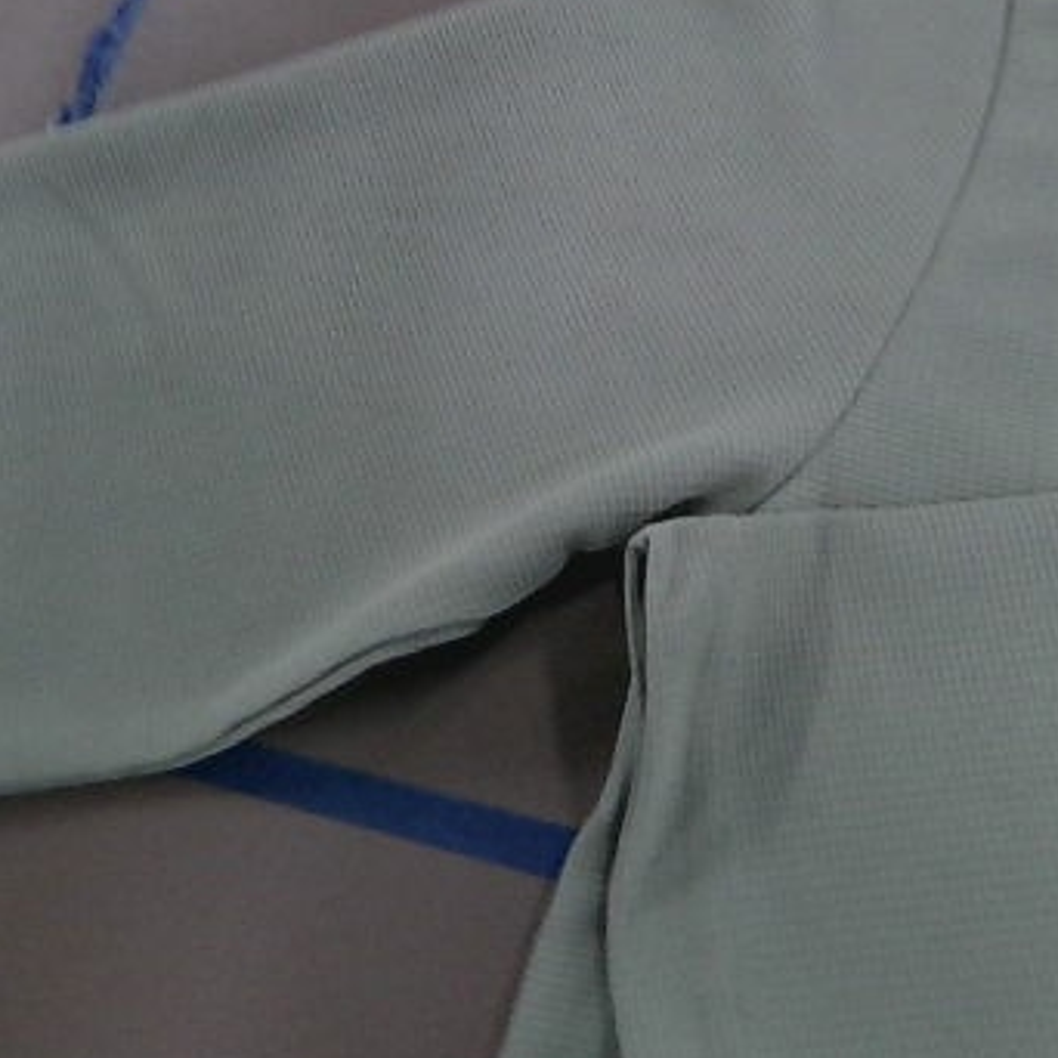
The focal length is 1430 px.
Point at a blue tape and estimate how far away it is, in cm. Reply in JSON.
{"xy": [499, 836], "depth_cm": 27.5}
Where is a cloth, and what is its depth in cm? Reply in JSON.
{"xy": [982, 249], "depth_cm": 31.5}
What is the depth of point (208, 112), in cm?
35.9
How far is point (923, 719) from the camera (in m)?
0.27
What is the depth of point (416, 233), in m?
0.34
